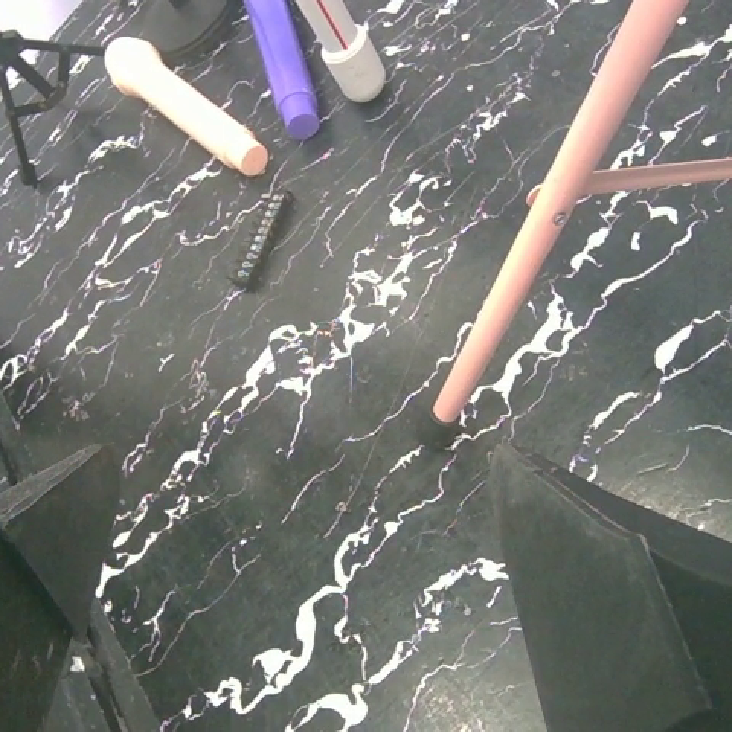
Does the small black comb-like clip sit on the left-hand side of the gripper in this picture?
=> Yep
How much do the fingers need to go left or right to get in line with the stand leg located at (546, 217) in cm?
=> Should be 9 centimeters right.
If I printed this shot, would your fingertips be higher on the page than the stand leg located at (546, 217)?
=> Nope.
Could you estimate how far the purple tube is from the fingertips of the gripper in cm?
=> Approximately 39 centimeters.
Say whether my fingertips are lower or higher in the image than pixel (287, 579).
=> In the image, the fingertips appear higher than pixel (287, 579).
